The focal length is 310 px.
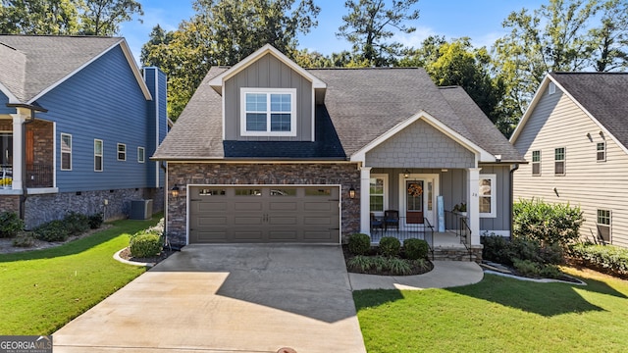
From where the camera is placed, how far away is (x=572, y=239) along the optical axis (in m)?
12.9

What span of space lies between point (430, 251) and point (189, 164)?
8112 mm

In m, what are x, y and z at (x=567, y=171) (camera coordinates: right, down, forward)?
(11.49, -0.24, 14.25)

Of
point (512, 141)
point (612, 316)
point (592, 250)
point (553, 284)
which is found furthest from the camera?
point (512, 141)

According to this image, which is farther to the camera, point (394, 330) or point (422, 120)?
point (422, 120)

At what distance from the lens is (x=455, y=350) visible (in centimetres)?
461

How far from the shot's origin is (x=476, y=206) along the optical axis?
32.2 ft

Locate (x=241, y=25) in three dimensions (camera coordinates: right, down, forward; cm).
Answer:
(-583, -1218, 2542)

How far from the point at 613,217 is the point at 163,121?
74.9 ft

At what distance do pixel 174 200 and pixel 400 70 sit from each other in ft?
38.2

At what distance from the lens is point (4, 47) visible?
1288 cm

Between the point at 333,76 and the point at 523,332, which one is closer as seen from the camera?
the point at 523,332

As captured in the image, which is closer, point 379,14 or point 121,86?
point 121,86

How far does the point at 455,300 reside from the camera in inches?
253

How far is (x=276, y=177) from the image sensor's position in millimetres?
10422

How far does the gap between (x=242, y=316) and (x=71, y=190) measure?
1140cm

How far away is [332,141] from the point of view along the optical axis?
10.9 m

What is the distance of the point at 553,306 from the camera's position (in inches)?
254

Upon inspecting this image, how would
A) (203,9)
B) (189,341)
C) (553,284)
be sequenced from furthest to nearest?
1. (203,9)
2. (553,284)
3. (189,341)

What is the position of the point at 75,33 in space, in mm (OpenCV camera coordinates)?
(-20536, -12271, 27031)

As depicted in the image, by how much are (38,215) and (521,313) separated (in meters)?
14.9

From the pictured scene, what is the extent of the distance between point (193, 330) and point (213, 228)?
573cm

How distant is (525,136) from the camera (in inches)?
682
